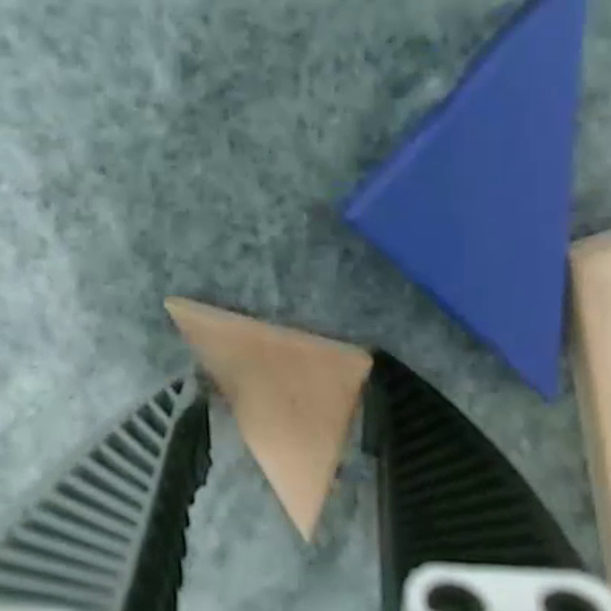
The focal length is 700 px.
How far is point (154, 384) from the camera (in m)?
0.124
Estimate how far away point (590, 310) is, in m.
0.113
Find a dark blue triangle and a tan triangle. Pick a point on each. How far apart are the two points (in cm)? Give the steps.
Dark blue triangle: pixel (495, 203), depth ≈ 10.8 cm
Tan triangle: pixel (290, 415), depth ≈ 12.0 cm
Difference in the image plane ≈ 4.7 cm
Depth difference = 12.0 − 10.8 = 1.2 cm
Total distance = √(difference in the image plane² + depth difference²) = √(4.7² + 1.2²) = 4.9 cm
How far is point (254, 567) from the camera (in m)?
0.137
